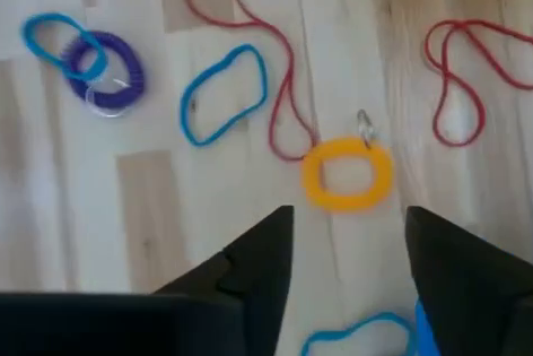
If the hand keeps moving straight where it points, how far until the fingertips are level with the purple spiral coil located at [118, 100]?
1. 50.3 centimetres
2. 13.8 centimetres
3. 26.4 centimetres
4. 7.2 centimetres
2
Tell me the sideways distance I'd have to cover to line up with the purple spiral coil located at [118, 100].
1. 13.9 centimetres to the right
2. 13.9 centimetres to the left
2
